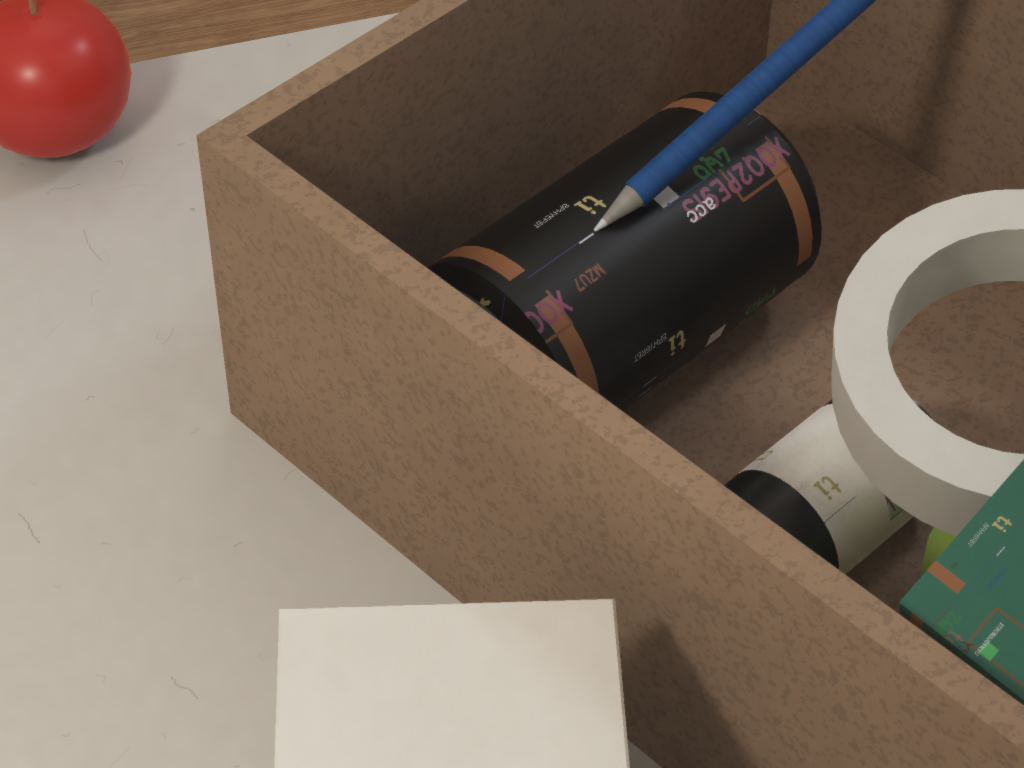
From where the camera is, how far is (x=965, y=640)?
593mm

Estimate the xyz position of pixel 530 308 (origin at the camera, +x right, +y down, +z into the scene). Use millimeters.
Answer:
(5, -22, 721)

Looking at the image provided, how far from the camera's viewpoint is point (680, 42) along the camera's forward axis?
847 mm

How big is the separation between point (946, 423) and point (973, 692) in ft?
0.74

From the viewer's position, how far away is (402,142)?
759 millimetres

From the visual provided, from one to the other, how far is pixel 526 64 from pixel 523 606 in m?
0.22

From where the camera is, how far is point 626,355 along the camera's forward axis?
29.04 inches

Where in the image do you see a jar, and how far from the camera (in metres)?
(650, 257), 0.742 metres

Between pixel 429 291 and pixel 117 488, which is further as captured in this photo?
pixel 117 488

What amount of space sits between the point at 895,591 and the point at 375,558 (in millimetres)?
159

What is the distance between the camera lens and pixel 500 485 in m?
0.68

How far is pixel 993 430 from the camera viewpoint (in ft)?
2.56

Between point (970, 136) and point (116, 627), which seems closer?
point (116, 627)

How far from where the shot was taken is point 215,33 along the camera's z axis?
2175 mm

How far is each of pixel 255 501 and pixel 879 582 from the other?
19.5 cm

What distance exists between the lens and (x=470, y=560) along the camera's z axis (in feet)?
2.35

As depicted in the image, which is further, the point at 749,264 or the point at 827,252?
the point at 827,252

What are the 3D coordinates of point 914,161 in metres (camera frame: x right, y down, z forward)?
(0.144, -0.079, 0.866)
